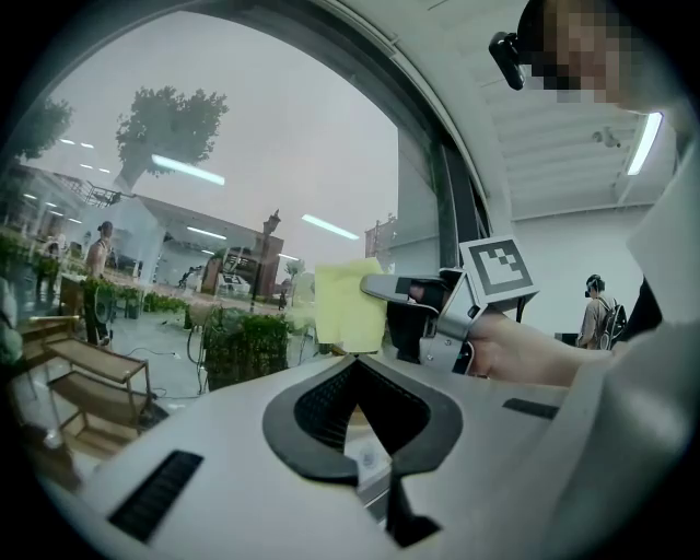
Operator: i need the depth for the cloth near column 348, row 308
Answer in cm. Number only.
Robot: 21.3
Operator: How far away from the viewer does point column 490, row 368 sit, in cm? Number only.
Robot: 12.4
Operator: Checking: how far is point column 432, row 306 from my camera right now, in cm? Number only.
Robot: 15.7
Operator: is point column 452, row 358 closer than 10 cm to the camera
Reply YES or NO.
Robot: NO
